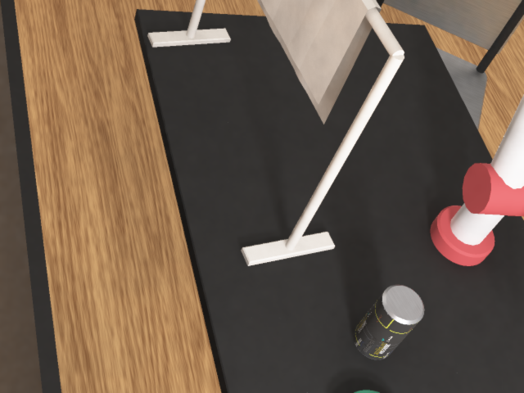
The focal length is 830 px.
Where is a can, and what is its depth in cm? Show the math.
Pixel: (388, 322)
Opposite edges: (371, 307), (404, 337)
Size in the image = √((404 − 371)² + (337 − 307)²) = 45 px
Real size ≈ 6.4 cm
Distance from the camera = focal length × real size / size in the image = 830 × 6.4 / 45 = 118.0 cm
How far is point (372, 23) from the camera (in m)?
1.038
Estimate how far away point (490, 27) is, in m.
2.458
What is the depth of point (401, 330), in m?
1.192
